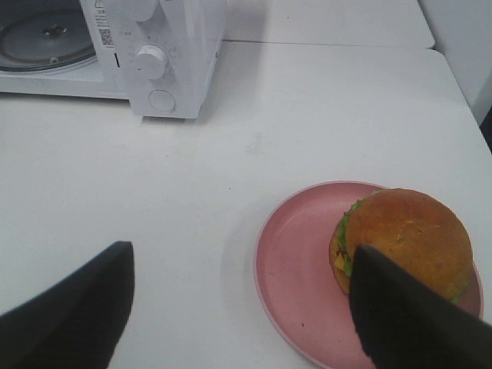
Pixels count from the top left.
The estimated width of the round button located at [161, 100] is 3.5 cm.
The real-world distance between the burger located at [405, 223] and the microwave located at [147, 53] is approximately 33.2 cm.
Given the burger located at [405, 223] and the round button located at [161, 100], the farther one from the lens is the round button.
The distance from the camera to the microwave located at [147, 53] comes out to 44.8 cm.
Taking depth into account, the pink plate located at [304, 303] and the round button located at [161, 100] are 31.8 cm apart.
